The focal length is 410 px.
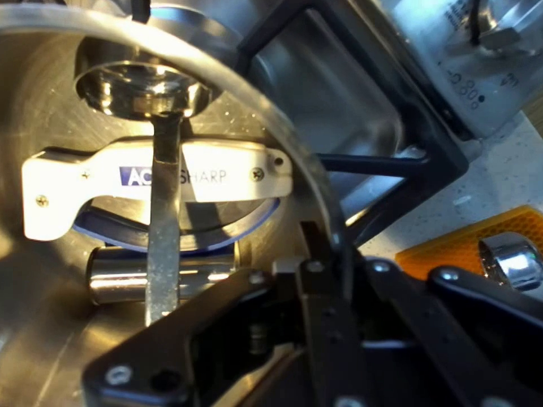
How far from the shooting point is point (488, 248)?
0.943 feet

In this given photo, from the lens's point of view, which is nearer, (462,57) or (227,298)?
(227,298)

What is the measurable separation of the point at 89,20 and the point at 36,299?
162mm

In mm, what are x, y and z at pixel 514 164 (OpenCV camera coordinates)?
(167, -27, 300)

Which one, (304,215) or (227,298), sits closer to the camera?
(227,298)

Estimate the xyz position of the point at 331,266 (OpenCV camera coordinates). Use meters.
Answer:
(0.018, 0.020, 0.131)

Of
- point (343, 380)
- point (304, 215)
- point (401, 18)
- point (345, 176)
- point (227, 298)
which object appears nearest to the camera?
point (343, 380)

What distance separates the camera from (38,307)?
0.214m

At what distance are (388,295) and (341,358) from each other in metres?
0.031

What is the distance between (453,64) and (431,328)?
0.197 metres

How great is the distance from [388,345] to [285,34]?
22.8 centimetres

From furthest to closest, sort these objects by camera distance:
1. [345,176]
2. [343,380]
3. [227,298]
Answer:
[345,176] > [227,298] > [343,380]

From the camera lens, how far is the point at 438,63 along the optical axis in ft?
0.802

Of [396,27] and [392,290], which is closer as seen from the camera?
[392,290]

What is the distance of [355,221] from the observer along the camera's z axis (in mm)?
293

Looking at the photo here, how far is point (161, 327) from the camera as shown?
0.097 meters

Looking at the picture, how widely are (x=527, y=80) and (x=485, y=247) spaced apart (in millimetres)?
112

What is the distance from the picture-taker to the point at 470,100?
0.252 metres

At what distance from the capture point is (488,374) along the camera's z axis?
7.9 centimetres

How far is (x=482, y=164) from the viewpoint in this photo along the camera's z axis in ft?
0.986

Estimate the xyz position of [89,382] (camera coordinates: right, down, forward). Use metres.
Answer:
(-0.035, 0.035, 0.078)

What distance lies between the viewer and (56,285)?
0.735 feet

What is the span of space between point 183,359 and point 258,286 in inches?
1.28
